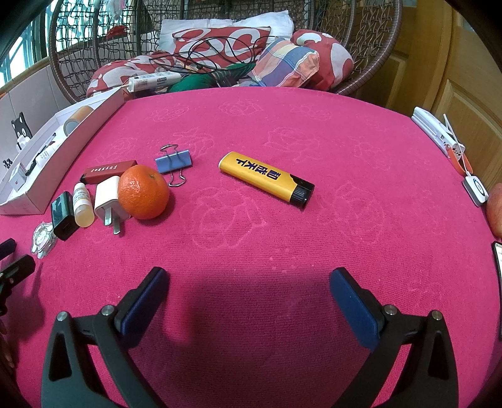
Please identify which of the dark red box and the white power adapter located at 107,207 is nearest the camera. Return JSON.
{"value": "white power adapter"}
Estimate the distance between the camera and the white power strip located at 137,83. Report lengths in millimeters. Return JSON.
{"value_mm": 303}
